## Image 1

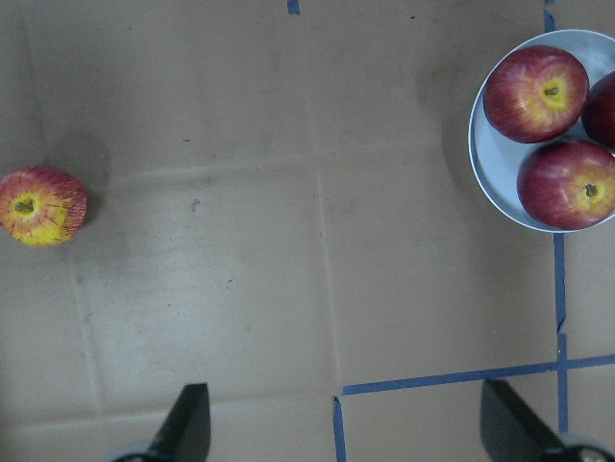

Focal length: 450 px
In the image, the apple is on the left.
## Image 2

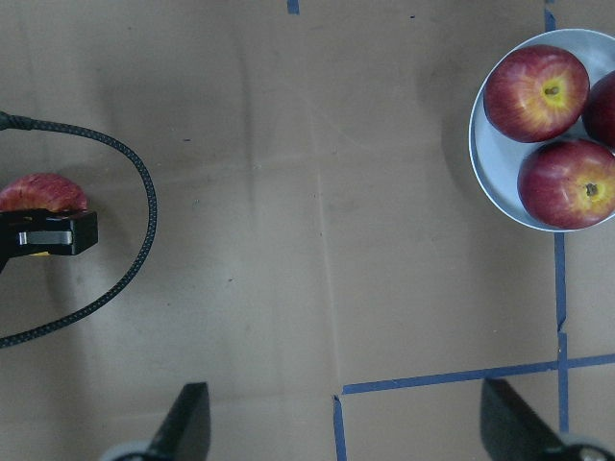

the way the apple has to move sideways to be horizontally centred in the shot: left.
